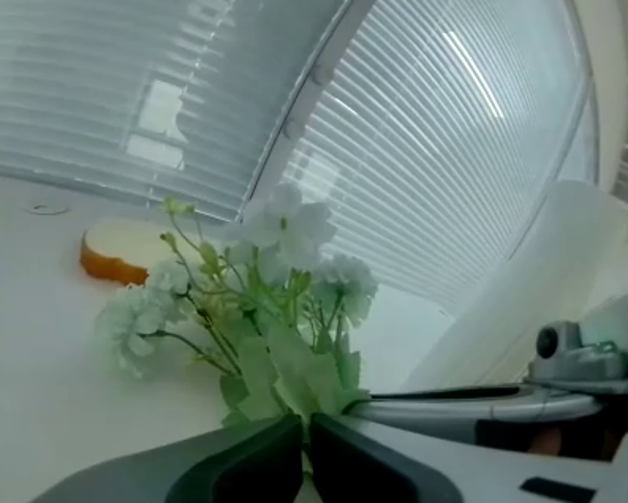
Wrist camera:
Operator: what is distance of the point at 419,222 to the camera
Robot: 23.6 in
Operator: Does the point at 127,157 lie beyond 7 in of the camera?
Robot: yes
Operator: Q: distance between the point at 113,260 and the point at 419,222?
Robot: 24.4 in
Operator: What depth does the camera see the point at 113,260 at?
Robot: 6.8 in
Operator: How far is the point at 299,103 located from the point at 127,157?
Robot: 10.5 in
